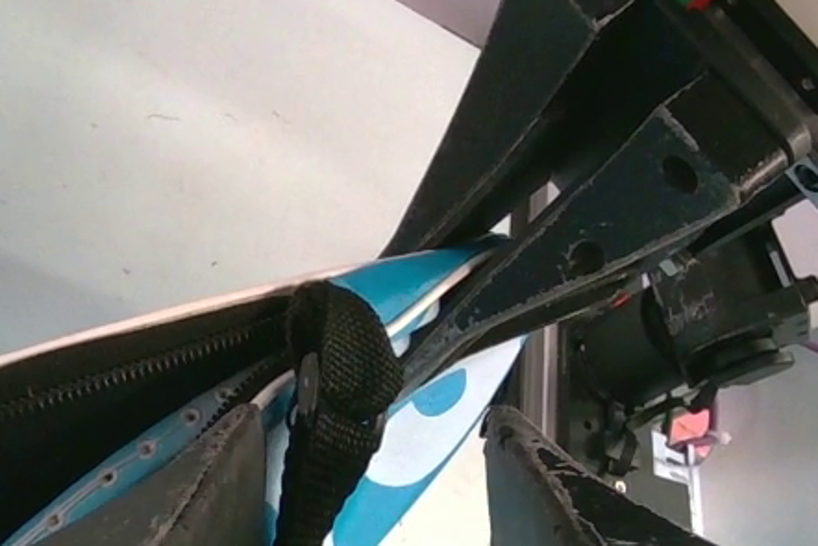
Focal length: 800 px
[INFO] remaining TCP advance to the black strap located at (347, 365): 0.7cm
